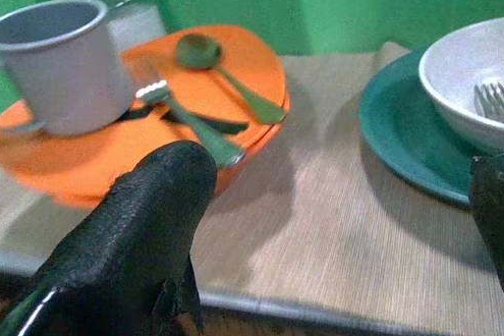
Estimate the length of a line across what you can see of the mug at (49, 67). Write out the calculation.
Real size ≈ 9.9 cm
Opposite edges: (29, 5), (72, 134)
Size in the image = √((72 − 29)² + (134 − 5)²) = 136 px
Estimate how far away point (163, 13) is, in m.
0.480
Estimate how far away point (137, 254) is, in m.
0.064
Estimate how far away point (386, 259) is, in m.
0.227
